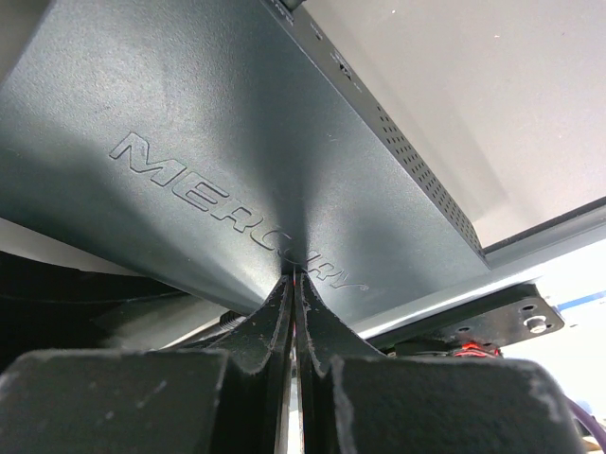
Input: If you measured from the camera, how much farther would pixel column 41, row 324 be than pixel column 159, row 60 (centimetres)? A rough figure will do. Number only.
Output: 6
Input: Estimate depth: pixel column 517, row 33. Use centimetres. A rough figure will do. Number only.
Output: 10
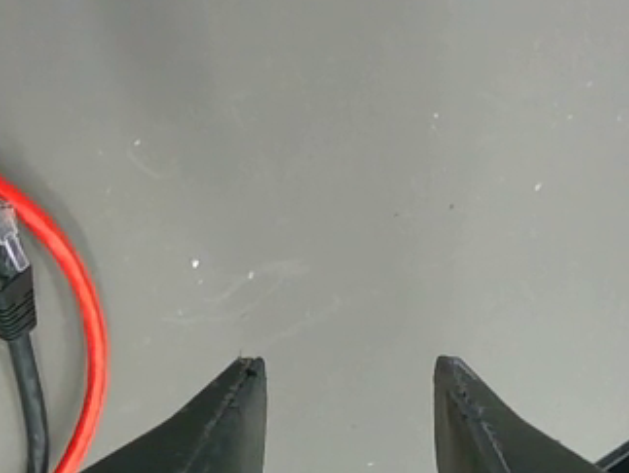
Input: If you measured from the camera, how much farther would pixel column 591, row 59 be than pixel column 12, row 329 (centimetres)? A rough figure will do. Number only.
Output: 9
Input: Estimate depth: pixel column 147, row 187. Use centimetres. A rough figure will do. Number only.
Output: 23
